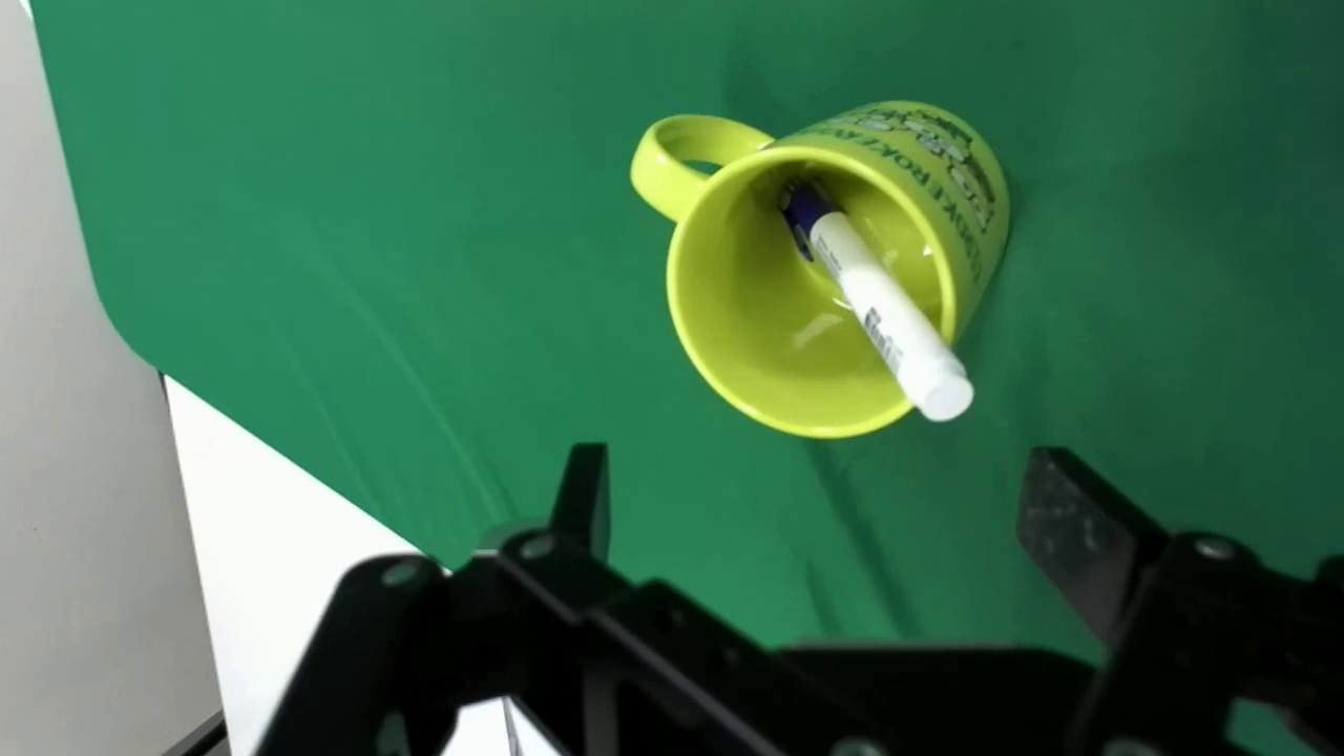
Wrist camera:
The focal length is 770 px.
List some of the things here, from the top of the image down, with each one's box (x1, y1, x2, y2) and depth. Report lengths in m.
- yellow-green mug: [631, 101, 1009, 438], 0.271 m
- white marker pen: [782, 183, 973, 421], 0.183 m

